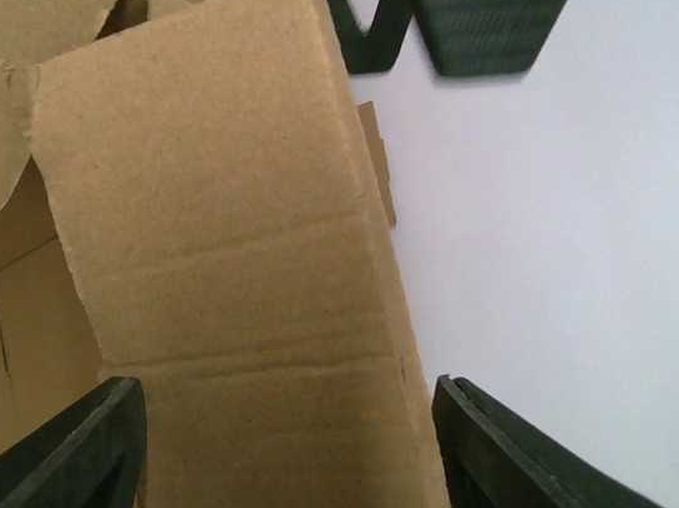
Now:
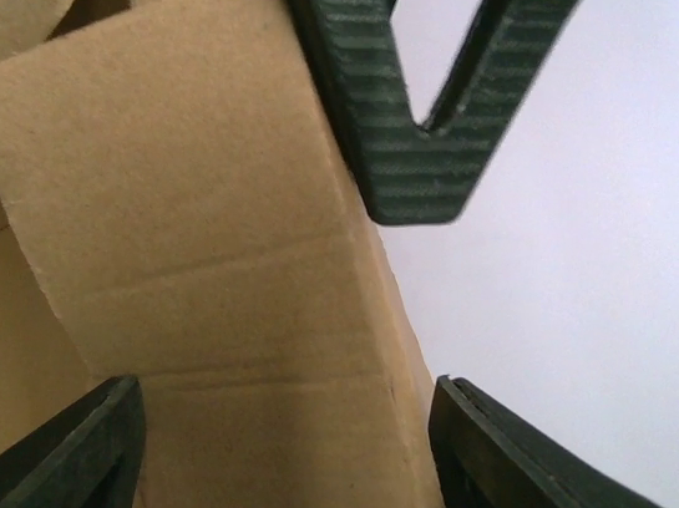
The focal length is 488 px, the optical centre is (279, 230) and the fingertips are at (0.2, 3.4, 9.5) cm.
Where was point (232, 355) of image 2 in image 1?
[245, 337]
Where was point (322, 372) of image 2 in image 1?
[333, 354]
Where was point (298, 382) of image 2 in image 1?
[309, 366]
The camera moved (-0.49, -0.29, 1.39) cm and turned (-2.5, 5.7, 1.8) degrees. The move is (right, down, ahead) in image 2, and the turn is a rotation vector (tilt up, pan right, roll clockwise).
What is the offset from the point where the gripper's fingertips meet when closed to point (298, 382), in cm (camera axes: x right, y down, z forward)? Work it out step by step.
Match in image 1: (309, 366)
Lens distortion: small
With the camera's turn undone = (309, 366) rotated by (2.5, -5.7, -1.8) degrees = (264, 343)
Disparity in y = 343 - 382 = -39 px
Pixels from centre = 343 - 230 = 113 px
Depth = (focal length * move down - pixels from centre * move ahead) / disparity = (488 * (-0.29) - 113 * 1.39) / (-39) = (-141.52 - 157.07) / (-39) = -298.59 / (-39) = 7.7 cm
Right of the camera = (x - centre x) * depth / focal length = (298 - 279) * 7.7 / 488 = 0.3 cm
Down from the camera = (y - centre y) * depth / focal length = (382 - 230) * 7.7 / 488 = 2.4 cm
Offset = (right, down, depth) - fingertips = (0.3, 2.4, 7.7) - (0.2, 3.4, 9.5) = (0.1, -1.0, -1.8) cm
If I closed now, would that point be between the fingertips? maybe
